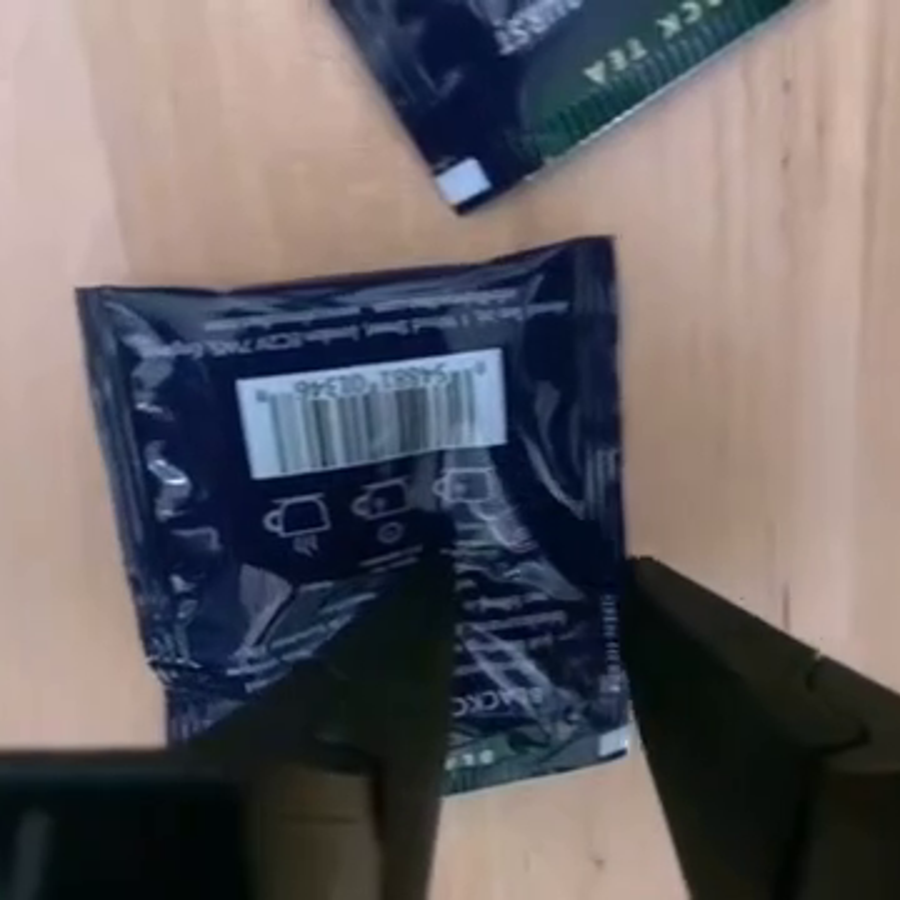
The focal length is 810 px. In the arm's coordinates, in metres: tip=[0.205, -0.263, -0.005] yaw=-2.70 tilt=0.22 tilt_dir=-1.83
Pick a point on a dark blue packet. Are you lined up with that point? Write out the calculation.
Dark blue packet: pixel (373, 511)
Going straight down, the gripper lands at: (541, 598)
Gap right in the picture ≈ -0.022 m
Gap up in the picture ≈ 0.014 m
Picture right, in the arm's axes = (cos(yaw), sin(yaw)) = (cos(-2.70), sin(-2.70)) = (-0.904, -0.427)
Picture up, in the arm's axes = (-sin(yaw), cos(yaw)) = (0.427, -0.904)
Move = gap right × picture right + gap up × picture up = -0.022 × (-0.904, -0.427) + 0.014 × (0.427, -0.904) = (0.026, -0.003) m
Goal = tip + move = (0.205, -0.263) + (0.026, -0.003) = (0.231, -0.266) m
Distance to move = √(0.026² + (-0.003)²) = 0.026 m
Lined up (within 0.02 m)? 0.026 ≥ 0.02, so no
